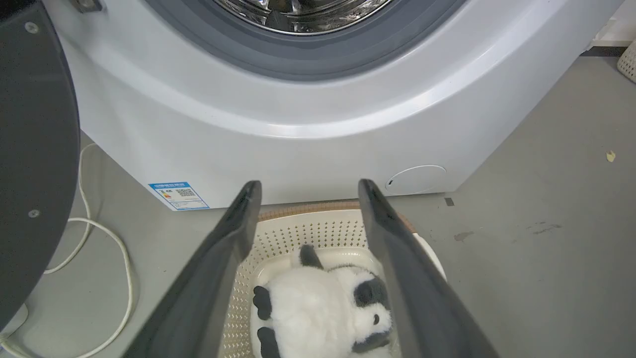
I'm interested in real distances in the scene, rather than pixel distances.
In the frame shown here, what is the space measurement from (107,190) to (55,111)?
47.9 cm

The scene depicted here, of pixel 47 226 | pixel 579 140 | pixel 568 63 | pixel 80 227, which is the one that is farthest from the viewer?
pixel 579 140

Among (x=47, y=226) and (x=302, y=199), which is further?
(x=302, y=199)

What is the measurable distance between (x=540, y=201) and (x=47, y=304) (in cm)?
106.1

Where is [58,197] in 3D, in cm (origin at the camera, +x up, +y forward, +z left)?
(-2.3, 22.0, 24.3)

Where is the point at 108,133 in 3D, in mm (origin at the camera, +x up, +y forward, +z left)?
(52, 311, 271)

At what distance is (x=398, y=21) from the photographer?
0.259m

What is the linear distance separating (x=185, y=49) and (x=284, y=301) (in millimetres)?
325

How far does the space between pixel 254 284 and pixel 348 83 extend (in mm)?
381

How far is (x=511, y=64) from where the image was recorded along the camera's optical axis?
26.2 centimetres

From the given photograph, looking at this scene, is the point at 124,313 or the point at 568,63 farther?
the point at 124,313

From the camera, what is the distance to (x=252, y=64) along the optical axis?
0.269 m

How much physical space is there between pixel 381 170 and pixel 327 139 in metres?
0.136

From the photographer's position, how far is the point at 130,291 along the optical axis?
0.444 meters

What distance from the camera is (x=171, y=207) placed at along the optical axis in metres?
0.493

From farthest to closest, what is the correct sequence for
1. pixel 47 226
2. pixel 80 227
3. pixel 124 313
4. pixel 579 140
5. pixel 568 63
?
pixel 579 140 → pixel 80 227 → pixel 124 313 → pixel 568 63 → pixel 47 226

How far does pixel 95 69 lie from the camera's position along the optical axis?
239 mm

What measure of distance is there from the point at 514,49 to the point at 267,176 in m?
0.369

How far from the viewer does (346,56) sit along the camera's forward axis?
270mm

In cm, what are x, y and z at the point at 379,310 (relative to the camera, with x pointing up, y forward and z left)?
(-19.9, 34.8, -9.4)

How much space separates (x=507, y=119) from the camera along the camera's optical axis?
33.7 cm

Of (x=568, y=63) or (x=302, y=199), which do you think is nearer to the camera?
(x=568, y=63)

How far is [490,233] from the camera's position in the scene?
0.501m
